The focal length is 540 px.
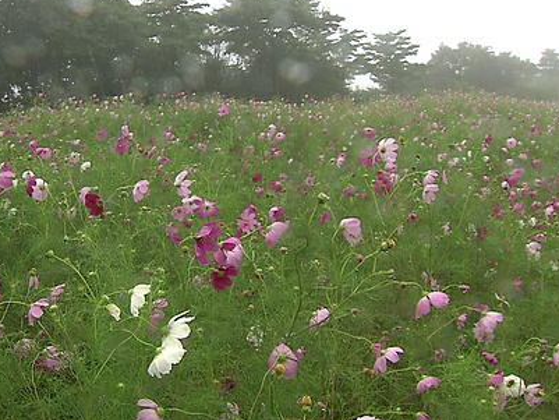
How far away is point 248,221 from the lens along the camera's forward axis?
1860 millimetres

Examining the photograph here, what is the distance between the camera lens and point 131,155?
3740 millimetres

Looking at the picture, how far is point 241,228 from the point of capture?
6.24 ft

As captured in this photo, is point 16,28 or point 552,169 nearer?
point 552,169

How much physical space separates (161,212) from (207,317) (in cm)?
96

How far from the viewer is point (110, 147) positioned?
4.25m

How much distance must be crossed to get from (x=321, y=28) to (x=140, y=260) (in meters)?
18.9

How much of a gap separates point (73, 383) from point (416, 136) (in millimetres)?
4656

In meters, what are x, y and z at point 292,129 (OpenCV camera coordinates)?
(0.13, -0.89, 6.02)

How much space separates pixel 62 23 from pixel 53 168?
7312mm

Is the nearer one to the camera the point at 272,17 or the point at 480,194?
the point at 480,194

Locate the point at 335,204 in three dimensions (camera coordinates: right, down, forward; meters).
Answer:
(0.31, -0.03, 3.14)

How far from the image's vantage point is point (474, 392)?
1.74m

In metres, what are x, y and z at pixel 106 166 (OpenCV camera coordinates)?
(-1.11, -0.28, 3.36)

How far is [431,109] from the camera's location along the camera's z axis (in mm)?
8126

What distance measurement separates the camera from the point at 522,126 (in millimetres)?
6996

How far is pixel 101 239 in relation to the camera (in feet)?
7.92

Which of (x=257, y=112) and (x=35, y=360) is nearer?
(x=35, y=360)

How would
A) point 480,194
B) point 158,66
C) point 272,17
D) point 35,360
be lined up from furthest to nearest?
1. point 272,17
2. point 158,66
3. point 480,194
4. point 35,360

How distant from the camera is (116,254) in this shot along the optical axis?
6.67 feet

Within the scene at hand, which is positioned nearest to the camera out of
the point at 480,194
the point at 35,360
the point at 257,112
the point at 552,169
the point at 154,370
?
the point at 154,370

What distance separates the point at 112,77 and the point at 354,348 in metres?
10.4

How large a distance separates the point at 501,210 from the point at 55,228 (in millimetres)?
2487
